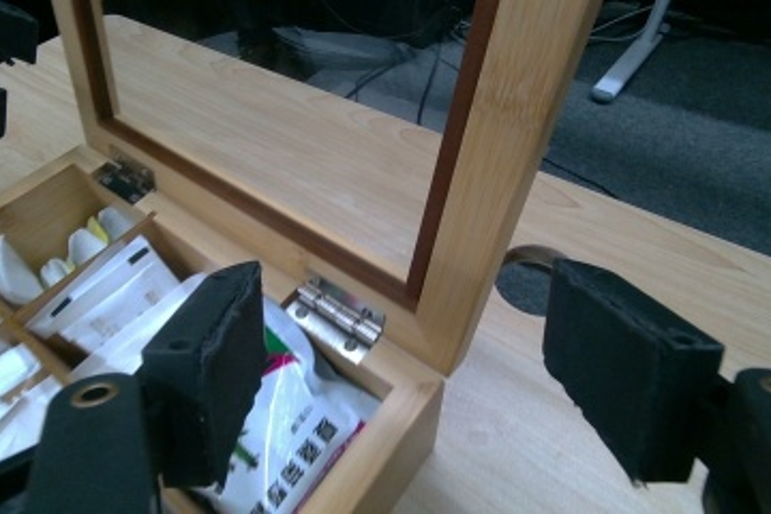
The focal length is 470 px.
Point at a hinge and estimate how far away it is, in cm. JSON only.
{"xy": [337, 315], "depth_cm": 17.3}
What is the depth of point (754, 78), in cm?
145.6
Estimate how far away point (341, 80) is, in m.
1.592
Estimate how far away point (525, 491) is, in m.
0.199
